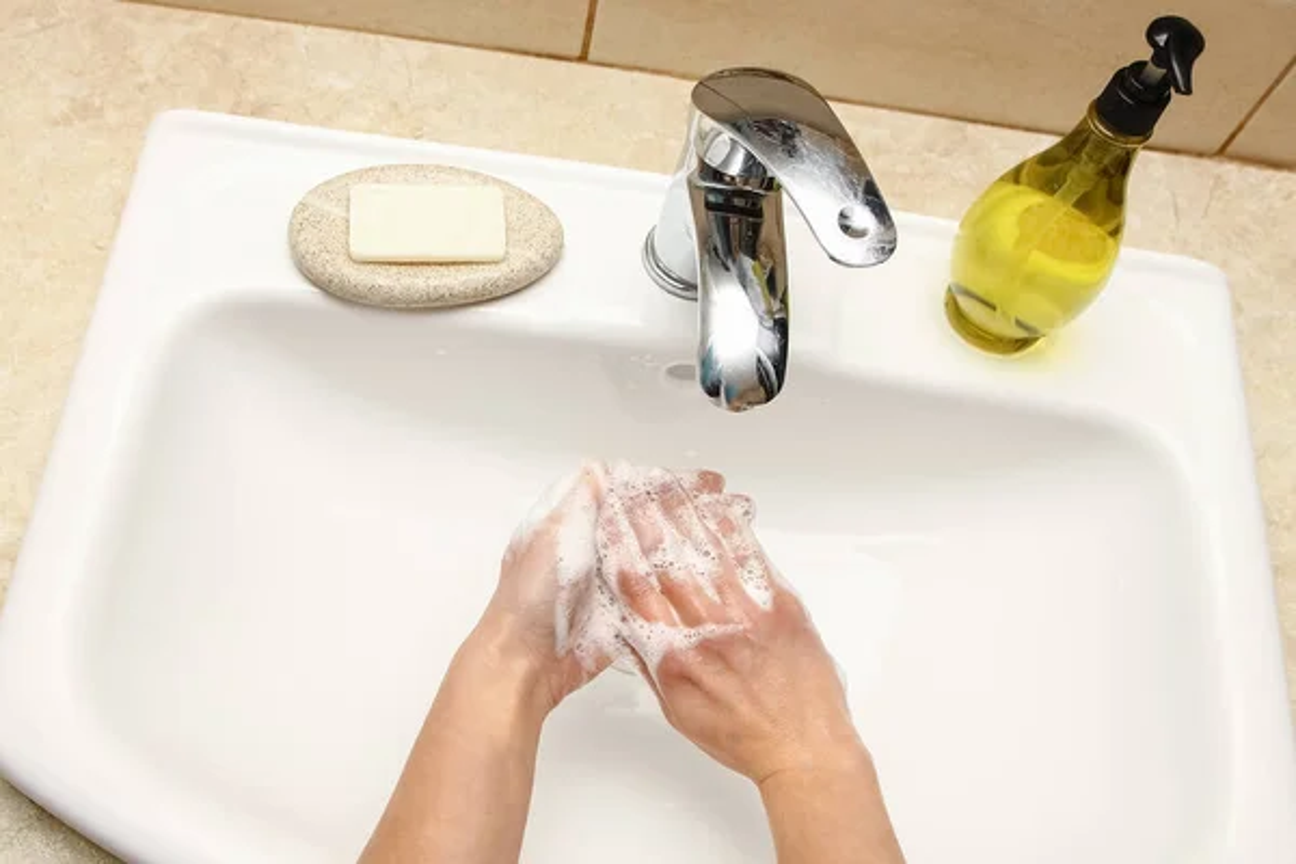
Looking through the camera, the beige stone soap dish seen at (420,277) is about 35.5 in away.
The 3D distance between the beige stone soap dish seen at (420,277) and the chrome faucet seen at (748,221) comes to 6.4 in.
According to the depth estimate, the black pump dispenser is 32.4 in from the camera.
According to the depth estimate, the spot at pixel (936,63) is 39.8 in from the camera.
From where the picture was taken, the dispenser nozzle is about 31.3 in away.
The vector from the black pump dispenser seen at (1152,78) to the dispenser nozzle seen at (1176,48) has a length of 1.2 in.
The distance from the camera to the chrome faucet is 33.4 in.
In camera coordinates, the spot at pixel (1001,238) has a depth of 35.7 in.
